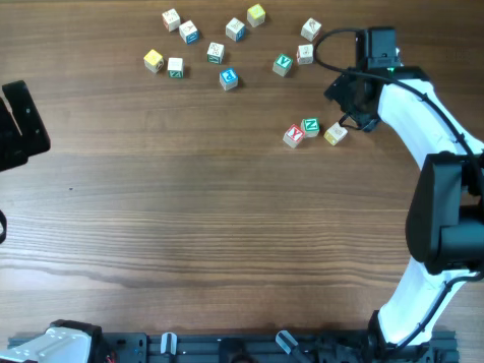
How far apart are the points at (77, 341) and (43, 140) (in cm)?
33.1
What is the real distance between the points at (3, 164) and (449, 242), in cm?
45.5
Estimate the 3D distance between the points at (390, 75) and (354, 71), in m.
0.193
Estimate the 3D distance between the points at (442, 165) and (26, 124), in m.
0.414
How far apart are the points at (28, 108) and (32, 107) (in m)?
0.003
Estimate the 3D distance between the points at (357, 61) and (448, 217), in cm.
34.8
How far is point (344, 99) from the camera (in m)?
0.837
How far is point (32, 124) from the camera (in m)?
0.435
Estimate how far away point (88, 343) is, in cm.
67.7
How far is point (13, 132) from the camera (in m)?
0.414
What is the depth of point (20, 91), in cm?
42.5
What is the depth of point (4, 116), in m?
0.405
